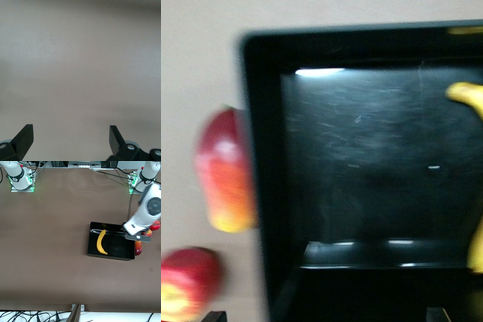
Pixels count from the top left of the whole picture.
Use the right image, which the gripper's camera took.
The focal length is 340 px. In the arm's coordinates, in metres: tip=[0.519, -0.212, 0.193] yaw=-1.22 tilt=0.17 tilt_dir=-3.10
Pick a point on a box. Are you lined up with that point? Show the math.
Box: at (265, 194)
Going straight down, the gripper lands at: (350, 201)
Gap right in the image ≈ -0.068 m
Gap up in the image ≈ 0.027 m
Image right, in the arm's axes = (cos(yaw), sin(yaw)) = (cos(-1.22), sin(-1.22)) = (0.344, -0.939)
Image up, in the arm's axes = (-sin(yaw), cos(yaw)) = (0.939, 0.344)
Move = gap right * image right + gap up * image up = -0.068 * (0.344, -0.939) + 0.027 * (0.939, 0.344) = (0.002, 0.073) m
New position = tip + move = (0.519, -0.212) + (0.002, 0.073) = (0.521, -0.139) m
Distance to move = sqrt(0.002^2 + 0.073^2) = 0.073 m
Lined up (within 0.02 m)? 0.073 >= 0.02, so no
